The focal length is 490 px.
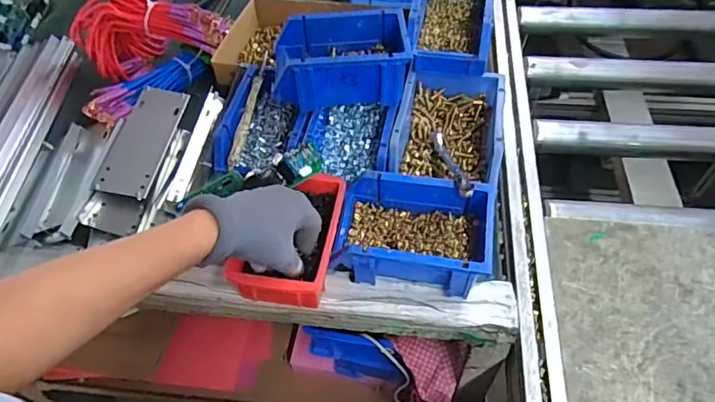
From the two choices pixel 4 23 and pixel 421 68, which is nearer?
pixel 421 68

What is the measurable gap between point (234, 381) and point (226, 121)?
1.591 feet

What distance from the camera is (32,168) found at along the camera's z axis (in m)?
0.624

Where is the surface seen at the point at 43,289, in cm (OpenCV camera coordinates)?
(-20.2, 5.7, 31.8)

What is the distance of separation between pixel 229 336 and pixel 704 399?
69.2cm

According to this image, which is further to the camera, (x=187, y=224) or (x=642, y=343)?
(x=642, y=343)

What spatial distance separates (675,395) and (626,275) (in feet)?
0.424

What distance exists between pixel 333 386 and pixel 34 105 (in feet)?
2.000

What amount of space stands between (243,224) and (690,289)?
1.572 feet

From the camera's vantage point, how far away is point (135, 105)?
65.8 centimetres

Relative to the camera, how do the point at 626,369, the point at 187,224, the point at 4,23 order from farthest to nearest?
the point at 4,23 > the point at 626,369 > the point at 187,224

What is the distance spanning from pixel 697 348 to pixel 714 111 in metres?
0.848

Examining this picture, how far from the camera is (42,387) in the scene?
0.864m

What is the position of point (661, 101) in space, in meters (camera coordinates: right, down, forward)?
(0.695, -0.228, 1.126)

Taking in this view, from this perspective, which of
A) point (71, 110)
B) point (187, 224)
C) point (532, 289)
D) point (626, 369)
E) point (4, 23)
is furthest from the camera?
point (4, 23)

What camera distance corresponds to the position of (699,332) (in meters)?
0.507

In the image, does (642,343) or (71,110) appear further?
(71,110)

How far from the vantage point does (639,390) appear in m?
0.476

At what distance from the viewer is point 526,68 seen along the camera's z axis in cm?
80.2

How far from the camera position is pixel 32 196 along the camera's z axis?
1.985 feet

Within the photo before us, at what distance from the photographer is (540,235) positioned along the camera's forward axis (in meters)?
0.588

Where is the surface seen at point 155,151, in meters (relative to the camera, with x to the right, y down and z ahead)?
(-0.255, -0.063, 0.623)

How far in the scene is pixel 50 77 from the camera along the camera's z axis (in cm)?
69.9
